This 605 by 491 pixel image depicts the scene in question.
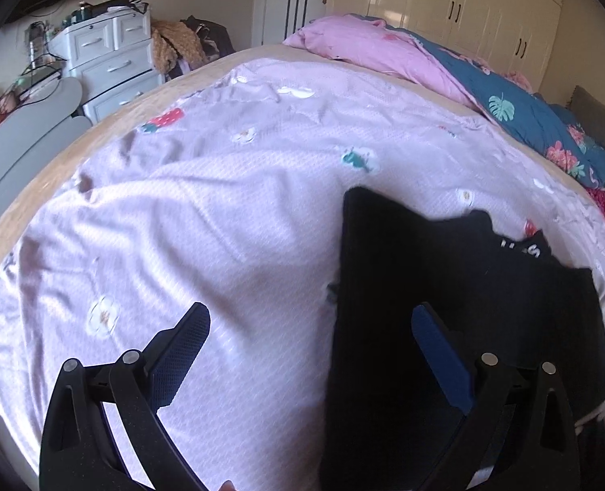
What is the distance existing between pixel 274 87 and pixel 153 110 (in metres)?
0.234

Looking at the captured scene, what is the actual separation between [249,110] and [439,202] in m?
0.299

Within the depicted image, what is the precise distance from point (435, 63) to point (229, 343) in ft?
3.693

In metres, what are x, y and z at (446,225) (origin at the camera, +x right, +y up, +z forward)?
(0.146, 0.019, 0.221)

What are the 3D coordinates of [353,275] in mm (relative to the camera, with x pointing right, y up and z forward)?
(34, -20, 165)

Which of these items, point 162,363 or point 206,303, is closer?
point 162,363

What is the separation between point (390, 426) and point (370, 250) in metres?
0.121

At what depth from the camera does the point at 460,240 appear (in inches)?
8.32

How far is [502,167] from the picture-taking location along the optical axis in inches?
14.57

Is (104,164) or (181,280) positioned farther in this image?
(104,164)

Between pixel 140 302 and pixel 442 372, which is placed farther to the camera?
pixel 140 302

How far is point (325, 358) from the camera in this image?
0.479 feet

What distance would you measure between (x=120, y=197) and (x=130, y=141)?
0.370ft

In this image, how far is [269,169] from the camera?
24.0 centimetres

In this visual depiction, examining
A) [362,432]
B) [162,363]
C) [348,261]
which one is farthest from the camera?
[348,261]

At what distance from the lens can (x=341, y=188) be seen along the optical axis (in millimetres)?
239

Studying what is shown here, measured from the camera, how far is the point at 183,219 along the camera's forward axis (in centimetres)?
19.6

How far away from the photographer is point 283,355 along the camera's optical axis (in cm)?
14.4

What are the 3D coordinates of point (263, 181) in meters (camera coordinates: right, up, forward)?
(-0.037, 0.061, 0.229)

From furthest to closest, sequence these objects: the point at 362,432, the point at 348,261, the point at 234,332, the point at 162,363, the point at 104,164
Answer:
the point at 104,164 > the point at 348,261 > the point at 234,332 > the point at 362,432 > the point at 162,363

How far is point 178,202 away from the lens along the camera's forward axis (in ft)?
0.673

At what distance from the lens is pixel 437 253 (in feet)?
0.610

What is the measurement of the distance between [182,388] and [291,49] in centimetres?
126.6
